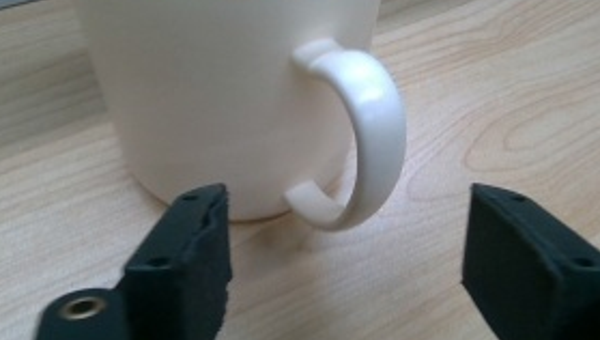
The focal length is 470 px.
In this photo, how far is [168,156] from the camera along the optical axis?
0.13m

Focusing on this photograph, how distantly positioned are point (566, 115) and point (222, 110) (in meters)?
0.16

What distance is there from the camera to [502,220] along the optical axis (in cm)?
8.4

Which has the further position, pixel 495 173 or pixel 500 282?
pixel 495 173

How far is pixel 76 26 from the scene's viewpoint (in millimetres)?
211

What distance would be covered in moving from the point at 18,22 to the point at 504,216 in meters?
0.22

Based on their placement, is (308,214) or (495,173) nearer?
(308,214)

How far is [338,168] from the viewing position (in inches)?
6.47

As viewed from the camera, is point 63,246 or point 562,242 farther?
point 63,246

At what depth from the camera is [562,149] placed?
7.61 inches

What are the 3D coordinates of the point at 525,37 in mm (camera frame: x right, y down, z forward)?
(113, -66, 234)

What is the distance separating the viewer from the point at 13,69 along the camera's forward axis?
7.58 inches

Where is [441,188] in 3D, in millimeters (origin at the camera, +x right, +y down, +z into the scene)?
(54, 7, 176)

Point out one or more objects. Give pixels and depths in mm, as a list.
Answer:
- mug [224, 74]: 109 mm

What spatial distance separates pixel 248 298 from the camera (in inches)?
5.71

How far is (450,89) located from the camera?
0.681 ft

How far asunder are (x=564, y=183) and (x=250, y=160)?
5.09 inches

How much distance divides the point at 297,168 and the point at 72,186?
8.3 cm
